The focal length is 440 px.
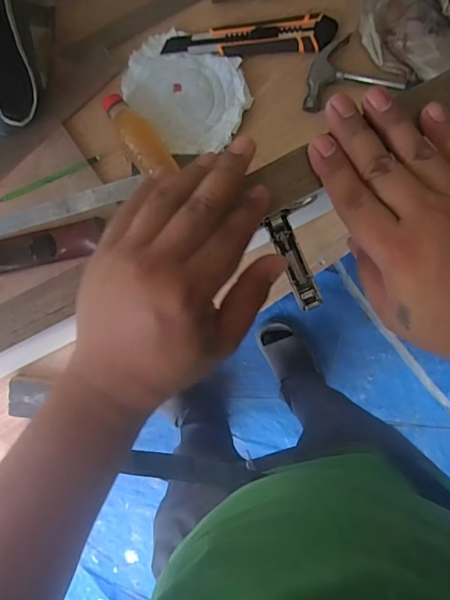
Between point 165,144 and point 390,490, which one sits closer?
point 390,490

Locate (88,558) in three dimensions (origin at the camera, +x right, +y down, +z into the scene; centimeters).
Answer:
(-41.9, 79.0, 134.6)

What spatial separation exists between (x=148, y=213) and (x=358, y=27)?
0.493 m

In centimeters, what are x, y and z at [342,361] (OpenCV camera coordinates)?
(32.6, 16.9, 122.3)

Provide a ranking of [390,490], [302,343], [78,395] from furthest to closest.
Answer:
[302,343] > [390,490] > [78,395]

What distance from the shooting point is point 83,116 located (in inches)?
24.47

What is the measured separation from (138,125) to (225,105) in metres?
0.123

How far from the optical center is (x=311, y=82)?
57.7 cm

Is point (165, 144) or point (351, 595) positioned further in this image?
point (165, 144)

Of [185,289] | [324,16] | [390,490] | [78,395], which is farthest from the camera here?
[324,16]

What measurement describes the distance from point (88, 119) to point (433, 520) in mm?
620

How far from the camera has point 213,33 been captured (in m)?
0.590

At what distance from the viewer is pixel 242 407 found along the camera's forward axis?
1261 mm

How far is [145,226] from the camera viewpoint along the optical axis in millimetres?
241

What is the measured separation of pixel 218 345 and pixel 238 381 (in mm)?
1032

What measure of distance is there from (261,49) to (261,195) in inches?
17.03

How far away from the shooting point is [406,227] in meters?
0.229

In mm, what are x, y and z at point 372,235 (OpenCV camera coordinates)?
(80, -35, 237)

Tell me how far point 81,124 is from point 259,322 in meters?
0.748

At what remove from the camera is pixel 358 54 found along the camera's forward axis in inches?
22.73

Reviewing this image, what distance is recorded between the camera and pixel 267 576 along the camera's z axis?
0.251m

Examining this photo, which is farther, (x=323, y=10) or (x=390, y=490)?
(x=323, y=10)

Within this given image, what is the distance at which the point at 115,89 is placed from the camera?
24.09 inches
